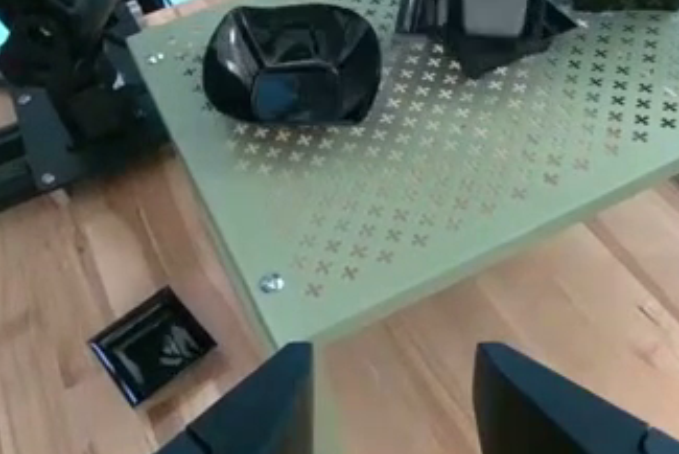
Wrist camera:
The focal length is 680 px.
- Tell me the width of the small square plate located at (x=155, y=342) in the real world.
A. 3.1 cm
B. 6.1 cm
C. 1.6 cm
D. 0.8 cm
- B
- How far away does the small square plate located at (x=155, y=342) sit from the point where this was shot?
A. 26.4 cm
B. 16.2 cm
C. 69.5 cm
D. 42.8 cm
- D
